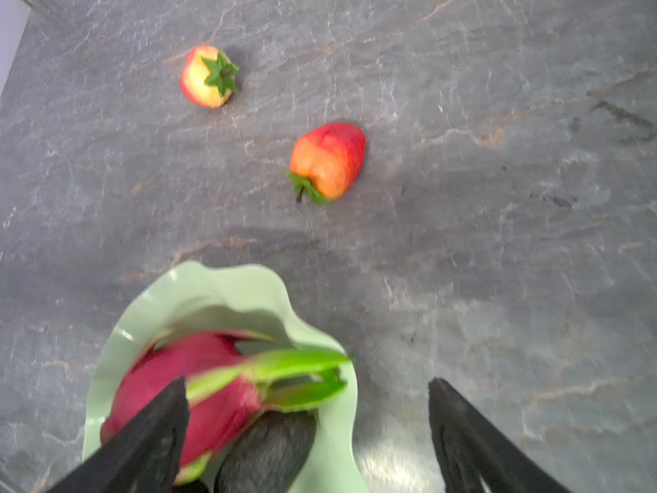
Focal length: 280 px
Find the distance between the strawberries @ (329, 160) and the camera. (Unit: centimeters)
21.4 centimeters
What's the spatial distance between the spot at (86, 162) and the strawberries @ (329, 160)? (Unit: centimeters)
37.7 centimeters
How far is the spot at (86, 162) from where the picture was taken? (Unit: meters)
0.361 meters
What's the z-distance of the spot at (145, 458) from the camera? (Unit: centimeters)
7.4 centimeters
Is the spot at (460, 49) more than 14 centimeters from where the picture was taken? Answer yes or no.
yes
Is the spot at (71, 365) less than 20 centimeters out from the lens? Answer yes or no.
no
